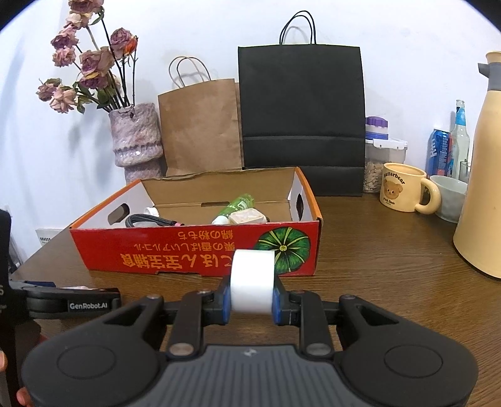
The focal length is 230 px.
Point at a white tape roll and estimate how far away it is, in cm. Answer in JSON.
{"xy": [253, 267], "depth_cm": 12.1}
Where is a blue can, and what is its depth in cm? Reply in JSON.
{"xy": [439, 139], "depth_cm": 42.9}
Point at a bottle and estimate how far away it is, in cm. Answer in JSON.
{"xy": [244, 201], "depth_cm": 39.1}
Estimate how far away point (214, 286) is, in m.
0.253
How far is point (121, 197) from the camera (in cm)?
38.4
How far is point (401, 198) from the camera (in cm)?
37.4
